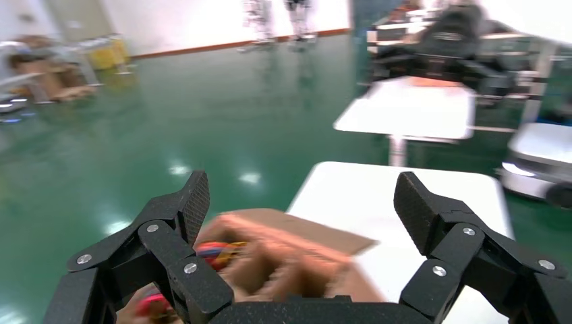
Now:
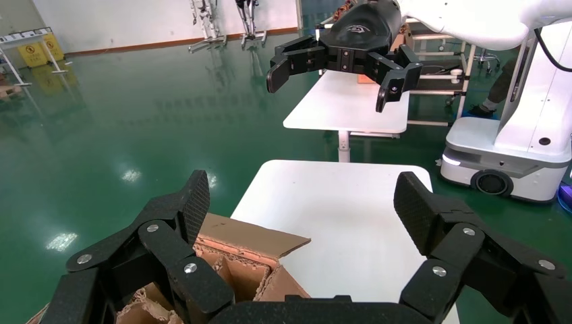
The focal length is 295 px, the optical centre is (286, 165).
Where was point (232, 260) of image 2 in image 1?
[304, 256]
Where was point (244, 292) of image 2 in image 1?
[312, 287]
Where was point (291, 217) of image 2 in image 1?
[345, 218]
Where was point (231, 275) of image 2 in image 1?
[303, 270]
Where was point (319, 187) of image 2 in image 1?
[374, 191]
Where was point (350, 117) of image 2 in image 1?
[405, 120]
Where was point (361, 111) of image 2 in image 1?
[416, 115]
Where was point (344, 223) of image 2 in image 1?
[401, 228]
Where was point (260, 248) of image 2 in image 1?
[330, 245]
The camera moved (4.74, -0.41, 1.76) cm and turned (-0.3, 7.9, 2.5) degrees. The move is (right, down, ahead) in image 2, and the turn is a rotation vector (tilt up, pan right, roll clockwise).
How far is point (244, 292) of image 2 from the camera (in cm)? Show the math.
Match in image 1: (312, 287)
Lens distortion: small
Without the rotation = (312, 287) rotated by (0.3, -7.9, -2.5) degrees = (276, 284)
Parallax in x = 276 − 244 = 32 px
Pixels from centre = 276 − 286 = -10 px
Depth = (focal length × move right − pixels from centre × move ahead) ÷ parallax = (295 × 4.74 − (-10) × 1.76) ÷ 32 = (1398.3 − (-17.6)) ÷ 32 = 1415.9 ÷ 32 = 44.2 cm
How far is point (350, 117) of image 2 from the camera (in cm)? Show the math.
Match in image 1: (405, 120)
Lens distortion: small
Without the rotation = (405, 120) rotated by (0.3, -7.9, -2.5) degrees = (358, 116)
Parallax in x = 358 − 350 = 8 px, too small to triangulate
Depth ≈ 141.2 cm
